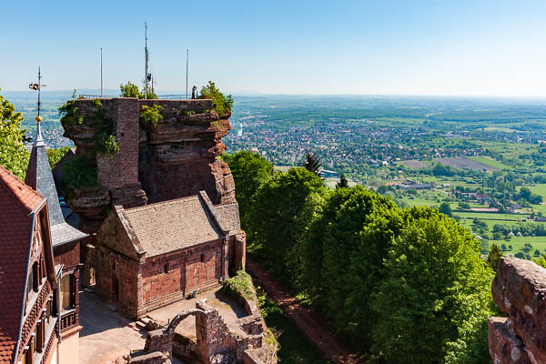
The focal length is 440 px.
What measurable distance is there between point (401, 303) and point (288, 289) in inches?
860

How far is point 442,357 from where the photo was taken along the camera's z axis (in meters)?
25.7

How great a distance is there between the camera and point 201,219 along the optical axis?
34688 mm

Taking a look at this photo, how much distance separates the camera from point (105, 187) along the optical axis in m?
35.9

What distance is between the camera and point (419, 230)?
2852cm

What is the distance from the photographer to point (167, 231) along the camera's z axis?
105ft

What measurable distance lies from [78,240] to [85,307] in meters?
11.8

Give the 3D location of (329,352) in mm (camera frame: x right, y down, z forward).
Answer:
(4610, 13829, 35875)

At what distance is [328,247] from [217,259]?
9300 millimetres

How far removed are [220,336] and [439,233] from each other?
588 inches

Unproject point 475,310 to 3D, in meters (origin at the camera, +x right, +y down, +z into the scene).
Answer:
(11.59, 7.37, 25.33)

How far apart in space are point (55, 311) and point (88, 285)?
16890 mm

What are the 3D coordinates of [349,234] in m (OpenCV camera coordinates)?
(6.16, 4.19, 35.47)

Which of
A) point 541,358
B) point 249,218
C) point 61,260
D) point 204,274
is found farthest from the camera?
point 249,218

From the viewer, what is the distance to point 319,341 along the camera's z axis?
37562mm

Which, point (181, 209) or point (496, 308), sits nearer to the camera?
point (496, 308)

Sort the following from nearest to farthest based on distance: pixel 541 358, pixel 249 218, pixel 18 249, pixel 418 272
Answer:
pixel 541 358 → pixel 18 249 → pixel 418 272 → pixel 249 218

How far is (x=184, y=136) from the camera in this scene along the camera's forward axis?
40344mm

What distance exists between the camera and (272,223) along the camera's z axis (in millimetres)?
48375

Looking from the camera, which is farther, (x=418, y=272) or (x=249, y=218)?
(x=249, y=218)

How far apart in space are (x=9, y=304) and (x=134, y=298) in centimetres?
1822

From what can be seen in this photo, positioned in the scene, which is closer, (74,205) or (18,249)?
(18,249)

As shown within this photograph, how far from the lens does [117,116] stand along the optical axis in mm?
35812
